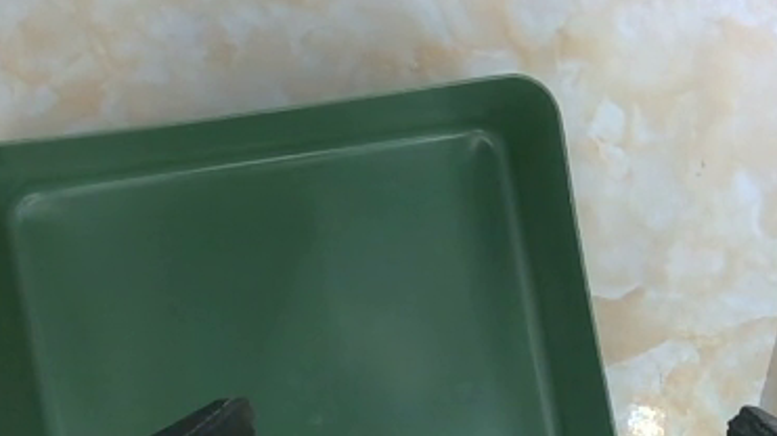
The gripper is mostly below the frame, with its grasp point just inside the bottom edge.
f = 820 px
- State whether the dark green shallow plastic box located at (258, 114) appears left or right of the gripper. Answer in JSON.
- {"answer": "left"}
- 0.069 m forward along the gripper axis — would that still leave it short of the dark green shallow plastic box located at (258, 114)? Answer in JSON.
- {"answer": true}
